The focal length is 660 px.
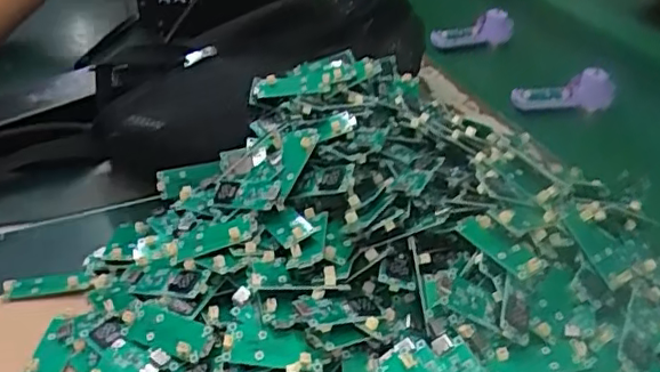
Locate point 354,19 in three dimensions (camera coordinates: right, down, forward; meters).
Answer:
(0.021, -0.141, 0.560)

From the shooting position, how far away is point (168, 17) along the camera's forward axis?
67.4 centimetres

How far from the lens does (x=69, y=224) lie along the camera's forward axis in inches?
17.23

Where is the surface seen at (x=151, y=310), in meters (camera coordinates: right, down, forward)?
(-0.092, 0.064, 0.337)

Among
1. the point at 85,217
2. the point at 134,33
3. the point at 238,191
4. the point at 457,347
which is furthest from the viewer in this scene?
the point at 134,33

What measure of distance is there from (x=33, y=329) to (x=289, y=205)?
154 mm

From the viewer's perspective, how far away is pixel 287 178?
375 millimetres

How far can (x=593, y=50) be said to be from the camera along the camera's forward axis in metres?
0.731

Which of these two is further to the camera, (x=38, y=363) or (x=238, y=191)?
(x=238, y=191)

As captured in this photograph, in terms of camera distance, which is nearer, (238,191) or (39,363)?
(39,363)

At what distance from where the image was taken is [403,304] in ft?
1.139

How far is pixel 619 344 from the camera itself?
320 mm

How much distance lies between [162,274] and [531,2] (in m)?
0.518

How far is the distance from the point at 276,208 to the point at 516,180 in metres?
0.140

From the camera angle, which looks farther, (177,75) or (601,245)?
(177,75)

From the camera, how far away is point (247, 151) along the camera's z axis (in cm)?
41.3

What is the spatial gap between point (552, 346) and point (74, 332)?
9.63 inches

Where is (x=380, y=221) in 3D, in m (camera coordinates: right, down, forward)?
(0.026, 0.019, 0.340)

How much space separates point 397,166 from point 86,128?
22.9 centimetres

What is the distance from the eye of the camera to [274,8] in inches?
20.63

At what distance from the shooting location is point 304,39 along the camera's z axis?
0.540m

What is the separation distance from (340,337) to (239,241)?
78 millimetres

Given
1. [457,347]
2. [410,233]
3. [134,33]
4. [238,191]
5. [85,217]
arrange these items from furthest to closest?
[134,33], [85,217], [238,191], [410,233], [457,347]
